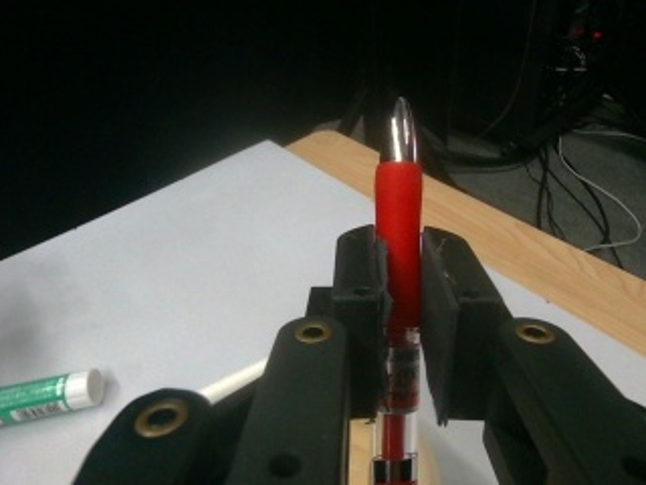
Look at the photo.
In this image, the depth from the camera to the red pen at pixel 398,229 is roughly 10 centimetres.
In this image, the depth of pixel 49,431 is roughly 31 centimetres.
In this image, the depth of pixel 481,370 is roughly 8 centimetres.
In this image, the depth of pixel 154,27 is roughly 62 centimetres.
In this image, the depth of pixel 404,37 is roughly 146 centimetres.
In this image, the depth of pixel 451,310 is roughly 7 centimetres.
